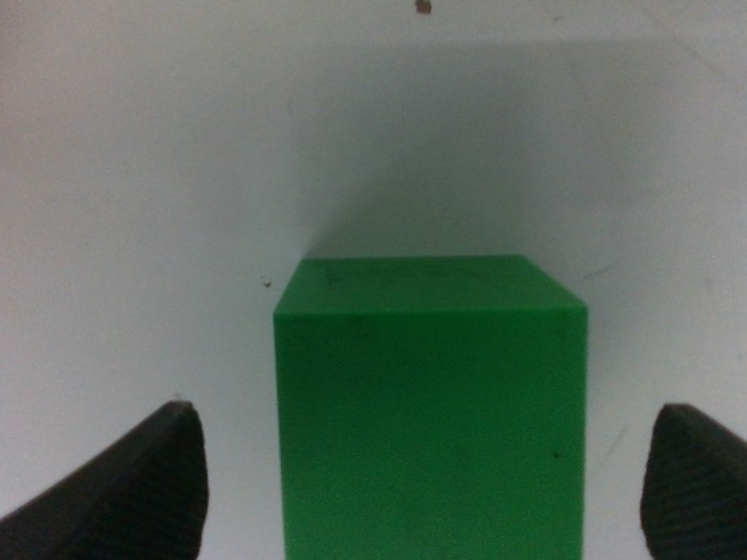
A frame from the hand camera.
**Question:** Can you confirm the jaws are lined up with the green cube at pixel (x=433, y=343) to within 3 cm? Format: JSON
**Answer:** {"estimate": true}

